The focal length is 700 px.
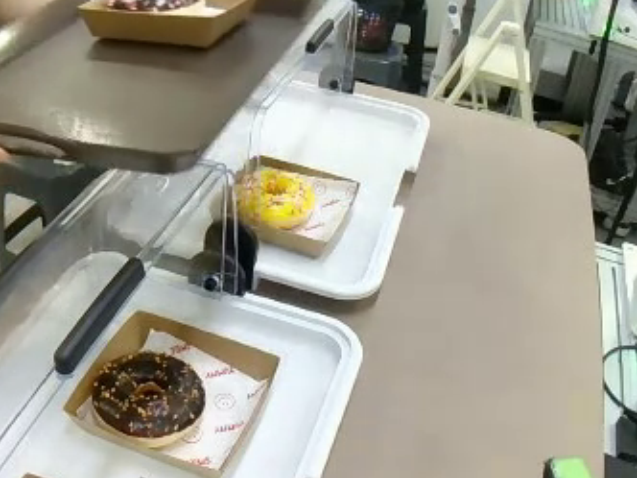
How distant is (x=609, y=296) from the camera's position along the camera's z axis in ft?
3.342

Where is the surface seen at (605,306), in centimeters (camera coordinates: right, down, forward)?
(43.7, 9.7, 99.4)

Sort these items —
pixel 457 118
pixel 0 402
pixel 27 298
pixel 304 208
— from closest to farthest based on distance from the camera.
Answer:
pixel 0 402
pixel 27 298
pixel 304 208
pixel 457 118

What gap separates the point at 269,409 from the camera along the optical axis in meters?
0.574

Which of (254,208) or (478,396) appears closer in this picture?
(478,396)

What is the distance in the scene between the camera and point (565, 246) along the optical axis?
84.8cm

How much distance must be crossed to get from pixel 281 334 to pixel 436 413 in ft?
0.525

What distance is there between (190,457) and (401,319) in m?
0.271

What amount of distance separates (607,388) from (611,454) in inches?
4.62

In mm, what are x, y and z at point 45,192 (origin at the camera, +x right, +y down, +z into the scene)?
(-720, -128, 1741)

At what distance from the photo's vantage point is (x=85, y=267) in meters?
0.412

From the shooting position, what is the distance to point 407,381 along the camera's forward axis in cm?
63.6

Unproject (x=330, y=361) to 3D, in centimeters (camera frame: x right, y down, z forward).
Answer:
(1.2, 11.1, 62.4)

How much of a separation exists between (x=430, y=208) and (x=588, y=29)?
165.4 centimetres

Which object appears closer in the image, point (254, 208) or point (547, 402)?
point (547, 402)

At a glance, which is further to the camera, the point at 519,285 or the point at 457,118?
the point at 457,118

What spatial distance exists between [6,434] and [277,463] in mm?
255

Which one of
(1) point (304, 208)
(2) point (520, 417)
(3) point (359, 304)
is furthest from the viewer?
(1) point (304, 208)

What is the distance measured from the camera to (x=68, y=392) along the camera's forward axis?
54.8cm

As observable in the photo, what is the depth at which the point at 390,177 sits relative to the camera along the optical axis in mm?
893

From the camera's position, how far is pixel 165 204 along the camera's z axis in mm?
485

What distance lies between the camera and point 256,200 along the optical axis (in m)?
0.772

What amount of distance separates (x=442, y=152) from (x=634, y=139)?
70.62 inches
